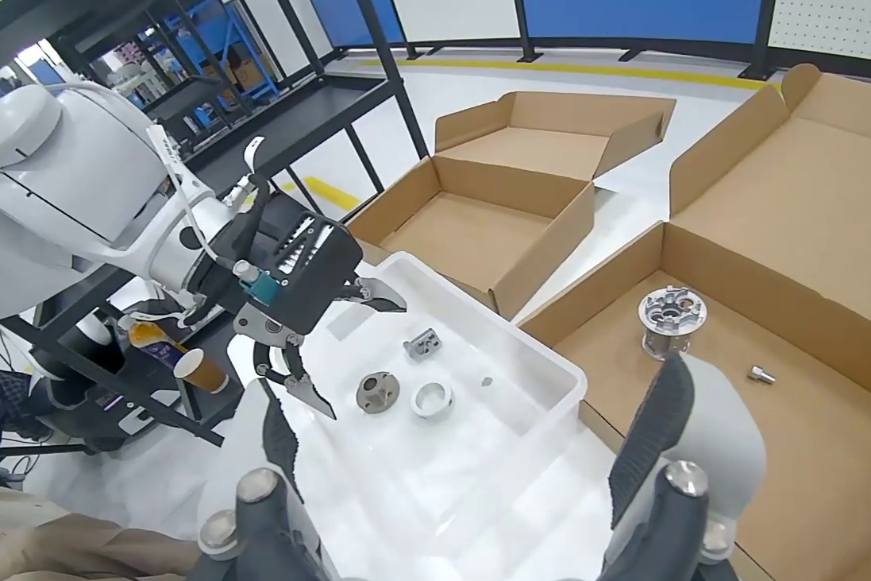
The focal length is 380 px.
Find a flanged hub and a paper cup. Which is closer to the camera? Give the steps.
Flanged hub: pixel (374, 391), depth ≈ 44.9 cm
Paper cup: pixel (195, 368), depth ≈ 83.0 cm
Comparison: 44.9 < 83.0
Answer: flanged hub
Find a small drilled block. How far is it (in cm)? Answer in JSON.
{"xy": [422, 342], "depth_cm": 47.4}
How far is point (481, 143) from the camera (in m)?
0.674
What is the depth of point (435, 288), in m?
0.437
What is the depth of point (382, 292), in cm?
35.6
